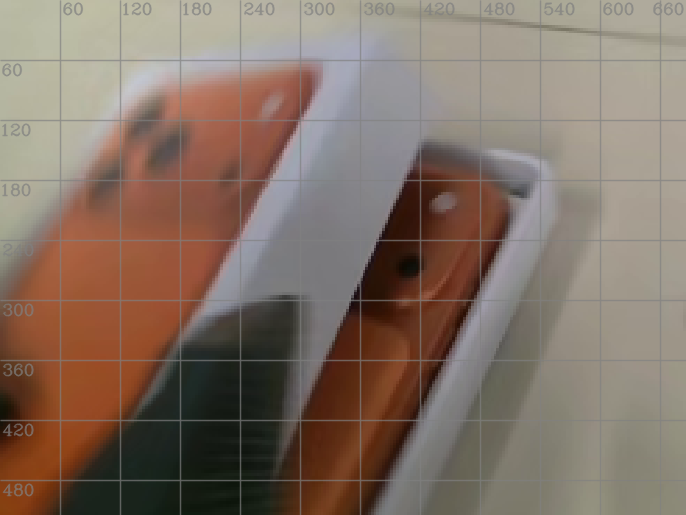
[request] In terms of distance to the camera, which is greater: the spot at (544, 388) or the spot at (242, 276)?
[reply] spot at (544, 388)
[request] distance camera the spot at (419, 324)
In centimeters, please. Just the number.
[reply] 15.9
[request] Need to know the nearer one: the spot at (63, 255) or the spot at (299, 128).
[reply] spot at (299, 128)
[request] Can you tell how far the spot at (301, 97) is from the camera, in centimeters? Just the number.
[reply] 16.8
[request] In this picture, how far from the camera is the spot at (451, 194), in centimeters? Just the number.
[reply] 17.5
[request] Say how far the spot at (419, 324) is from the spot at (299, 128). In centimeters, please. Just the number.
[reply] 4.9
